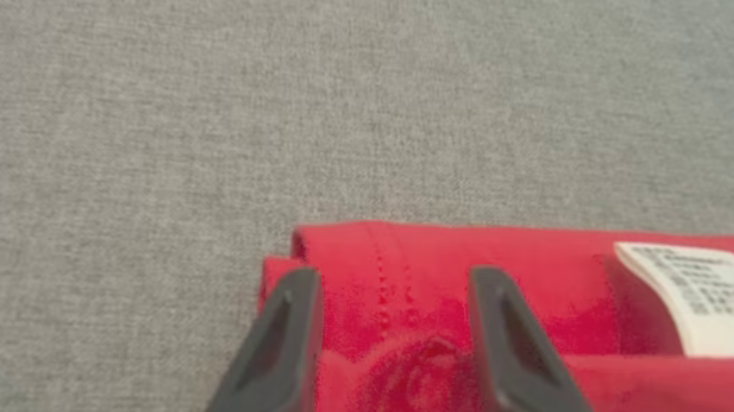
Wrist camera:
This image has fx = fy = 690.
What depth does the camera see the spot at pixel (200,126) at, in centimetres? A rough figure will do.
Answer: 16 centimetres
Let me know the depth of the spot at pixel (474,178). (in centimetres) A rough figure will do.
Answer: 16 centimetres
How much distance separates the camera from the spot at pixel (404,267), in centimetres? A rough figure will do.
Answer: 13 centimetres
